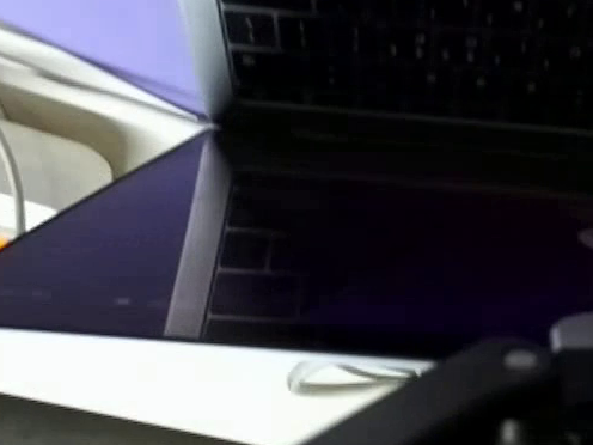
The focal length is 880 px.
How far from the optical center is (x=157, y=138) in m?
0.404

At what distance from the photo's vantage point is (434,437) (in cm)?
10.2

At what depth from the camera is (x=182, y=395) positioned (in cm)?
61.2

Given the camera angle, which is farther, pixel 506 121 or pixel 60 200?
pixel 60 200

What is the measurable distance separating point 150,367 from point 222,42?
0.299 meters

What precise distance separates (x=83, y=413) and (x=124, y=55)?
14.74 inches

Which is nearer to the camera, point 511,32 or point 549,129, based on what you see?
point 511,32

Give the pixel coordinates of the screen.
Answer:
(433,260)

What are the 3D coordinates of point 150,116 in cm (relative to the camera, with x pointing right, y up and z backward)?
(-6.0, 4.5, -39.5)

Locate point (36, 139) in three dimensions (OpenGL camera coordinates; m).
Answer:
(-0.106, 0.035, -0.403)

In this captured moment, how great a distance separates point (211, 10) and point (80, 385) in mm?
364

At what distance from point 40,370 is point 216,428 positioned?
123mm

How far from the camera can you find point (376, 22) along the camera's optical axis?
31.7 centimetres

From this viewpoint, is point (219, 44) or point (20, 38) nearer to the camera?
point (219, 44)

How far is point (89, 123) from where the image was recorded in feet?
1.331

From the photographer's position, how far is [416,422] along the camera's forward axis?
10.5 centimetres

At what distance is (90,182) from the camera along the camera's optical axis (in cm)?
40.4

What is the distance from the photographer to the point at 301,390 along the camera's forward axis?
0.576 m
